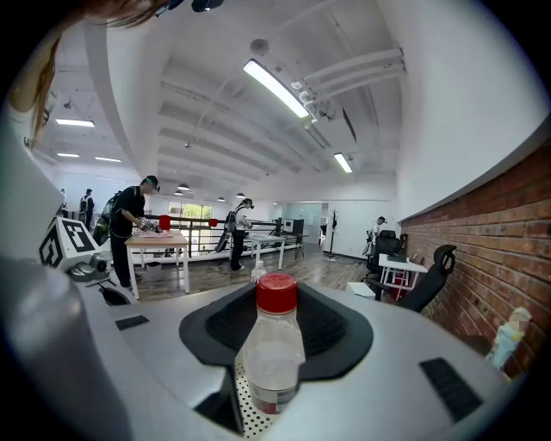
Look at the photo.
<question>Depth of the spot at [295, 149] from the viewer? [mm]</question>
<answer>about 3937 mm</answer>
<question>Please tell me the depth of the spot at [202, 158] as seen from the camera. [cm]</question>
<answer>about 486.8 cm</answer>
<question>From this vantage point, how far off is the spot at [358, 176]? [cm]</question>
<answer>about 422.7 cm</answer>
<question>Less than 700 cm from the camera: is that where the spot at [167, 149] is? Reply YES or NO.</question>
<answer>YES</answer>
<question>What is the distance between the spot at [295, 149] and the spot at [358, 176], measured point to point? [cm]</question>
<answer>about 250.9 cm</answer>
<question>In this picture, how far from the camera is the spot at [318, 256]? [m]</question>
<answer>about 4.463 m</answer>
